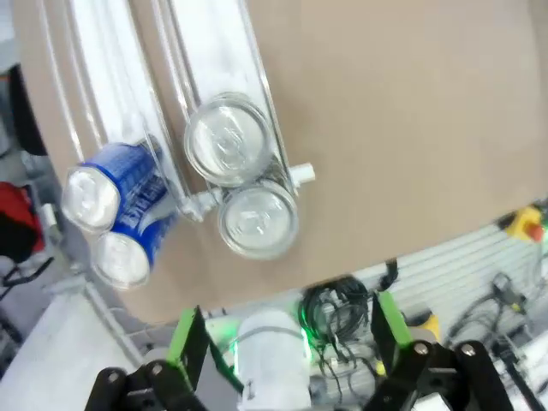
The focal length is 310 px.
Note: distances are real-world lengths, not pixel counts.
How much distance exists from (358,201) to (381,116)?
10.8cm

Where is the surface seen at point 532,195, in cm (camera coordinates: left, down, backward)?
(-42.5, -4.4, -39.9)

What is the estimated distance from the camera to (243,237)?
0.707 feet

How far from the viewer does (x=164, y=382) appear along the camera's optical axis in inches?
3.34

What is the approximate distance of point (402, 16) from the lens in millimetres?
281

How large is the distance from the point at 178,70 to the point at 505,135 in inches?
17.25

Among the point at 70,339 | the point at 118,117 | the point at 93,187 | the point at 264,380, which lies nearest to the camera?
the point at 93,187

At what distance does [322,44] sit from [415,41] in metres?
0.115

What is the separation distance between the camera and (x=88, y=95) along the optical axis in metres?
0.285

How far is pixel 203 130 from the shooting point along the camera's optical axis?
0.590 ft

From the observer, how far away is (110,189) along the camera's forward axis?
197 millimetres

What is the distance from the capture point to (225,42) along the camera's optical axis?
278mm

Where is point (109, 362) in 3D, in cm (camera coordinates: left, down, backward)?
(94.2, 77.6, -140.4)

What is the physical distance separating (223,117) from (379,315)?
5.50 inches

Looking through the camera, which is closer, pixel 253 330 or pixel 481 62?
pixel 481 62

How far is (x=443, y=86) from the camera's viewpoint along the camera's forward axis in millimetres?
320

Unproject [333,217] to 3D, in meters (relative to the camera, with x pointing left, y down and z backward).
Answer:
(-0.066, -0.005, -0.380)

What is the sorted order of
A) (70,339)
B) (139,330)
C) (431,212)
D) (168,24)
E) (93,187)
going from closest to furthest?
(93,187), (168,24), (431,212), (70,339), (139,330)

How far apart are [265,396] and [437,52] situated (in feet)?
1.734

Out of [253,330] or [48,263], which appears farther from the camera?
[48,263]

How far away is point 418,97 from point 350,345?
51.1 centimetres

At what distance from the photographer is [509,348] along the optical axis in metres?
0.688

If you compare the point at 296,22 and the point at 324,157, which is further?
the point at 324,157
